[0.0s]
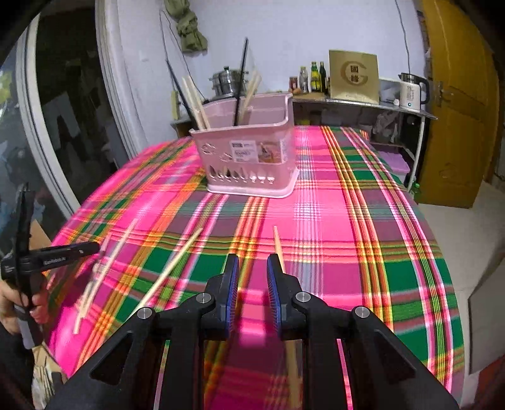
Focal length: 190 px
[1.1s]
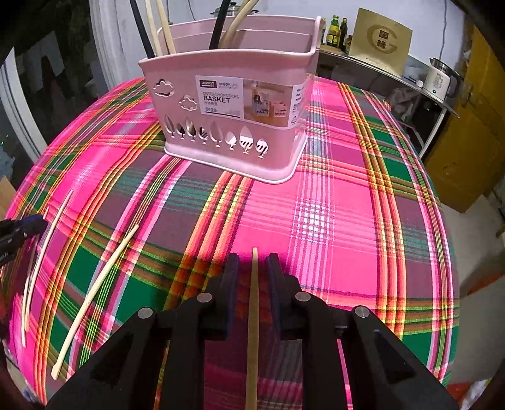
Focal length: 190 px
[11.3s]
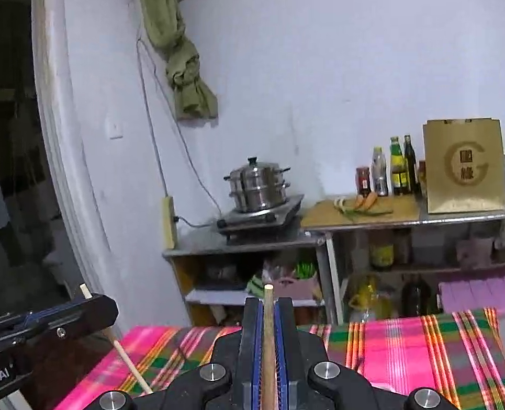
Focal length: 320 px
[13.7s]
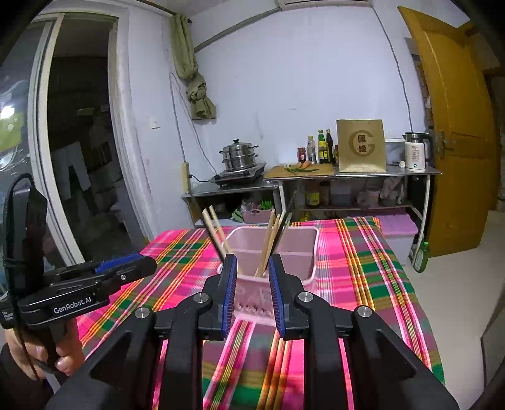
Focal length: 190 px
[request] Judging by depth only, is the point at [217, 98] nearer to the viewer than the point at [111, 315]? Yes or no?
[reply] No.
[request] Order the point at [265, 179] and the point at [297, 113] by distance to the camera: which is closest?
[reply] The point at [265, 179].
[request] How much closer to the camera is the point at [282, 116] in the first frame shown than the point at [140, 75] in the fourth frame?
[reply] 67.5 centimetres.
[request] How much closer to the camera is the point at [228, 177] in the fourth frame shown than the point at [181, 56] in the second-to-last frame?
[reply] 23.7 centimetres.
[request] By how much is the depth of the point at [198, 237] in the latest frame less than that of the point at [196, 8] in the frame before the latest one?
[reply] 90.4 centimetres.
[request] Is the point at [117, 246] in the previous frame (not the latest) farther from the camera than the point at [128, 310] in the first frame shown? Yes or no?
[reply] Yes.
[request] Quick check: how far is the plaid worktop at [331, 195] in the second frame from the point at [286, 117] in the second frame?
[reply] 7.8 centimetres.
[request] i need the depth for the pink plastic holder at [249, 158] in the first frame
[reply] 26.0 centimetres.
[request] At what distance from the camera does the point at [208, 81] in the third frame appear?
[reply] 164.9 centimetres.
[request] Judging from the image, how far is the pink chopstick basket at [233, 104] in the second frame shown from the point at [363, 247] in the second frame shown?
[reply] 14.3 centimetres.
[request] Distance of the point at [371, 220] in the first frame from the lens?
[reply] 21.2 centimetres.
